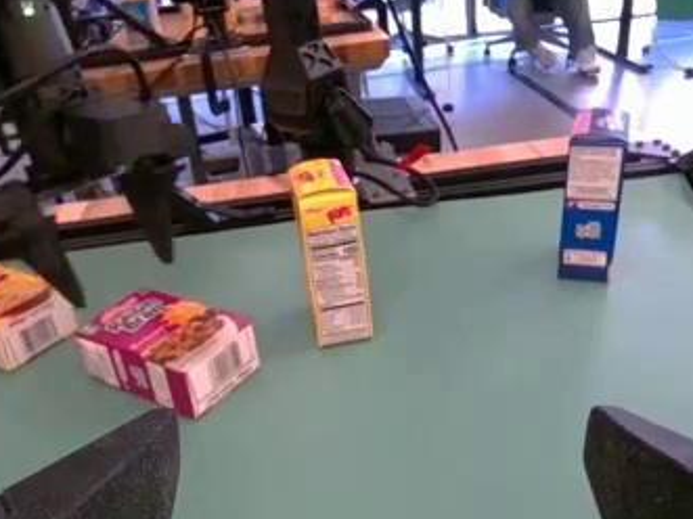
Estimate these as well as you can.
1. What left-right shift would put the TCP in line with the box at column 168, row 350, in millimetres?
126 left
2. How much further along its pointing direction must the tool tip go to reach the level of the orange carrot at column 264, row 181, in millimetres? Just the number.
can't see any orange carrot
